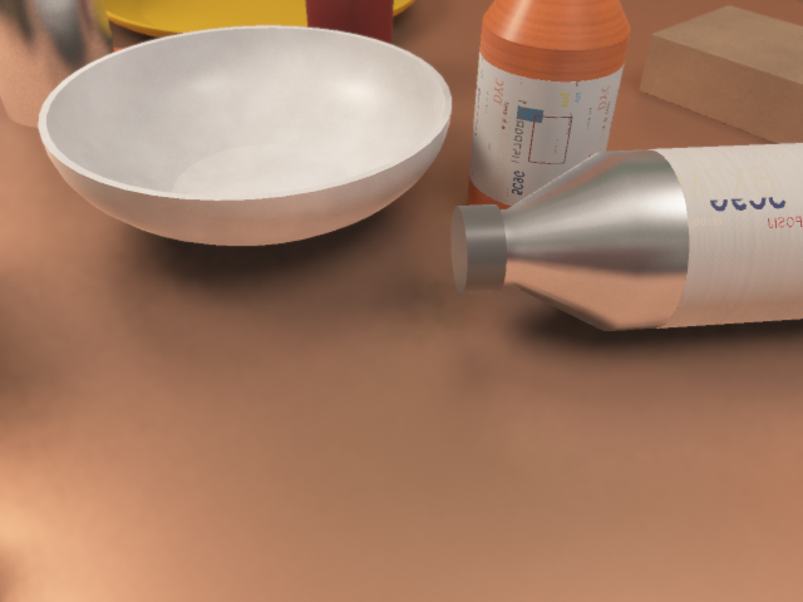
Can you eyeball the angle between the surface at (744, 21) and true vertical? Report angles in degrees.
Approximately 90 deg
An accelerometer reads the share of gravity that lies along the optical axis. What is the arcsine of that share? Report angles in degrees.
Approximately 39 deg
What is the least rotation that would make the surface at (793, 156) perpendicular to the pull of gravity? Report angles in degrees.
Approximately 0 deg
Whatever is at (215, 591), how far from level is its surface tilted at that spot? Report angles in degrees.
Approximately 0 deg
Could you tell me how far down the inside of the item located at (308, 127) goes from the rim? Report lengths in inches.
Approximately 1.7 inches
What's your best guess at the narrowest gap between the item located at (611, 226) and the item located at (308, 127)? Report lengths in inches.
Approximately 1.0 inches
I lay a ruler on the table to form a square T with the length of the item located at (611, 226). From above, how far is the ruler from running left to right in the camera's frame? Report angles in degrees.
Approximately 83 deg
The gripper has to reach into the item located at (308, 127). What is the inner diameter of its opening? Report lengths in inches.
Approximately 6.3 inches
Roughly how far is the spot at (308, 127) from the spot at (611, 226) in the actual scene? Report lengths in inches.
Approximately 7.5 inches
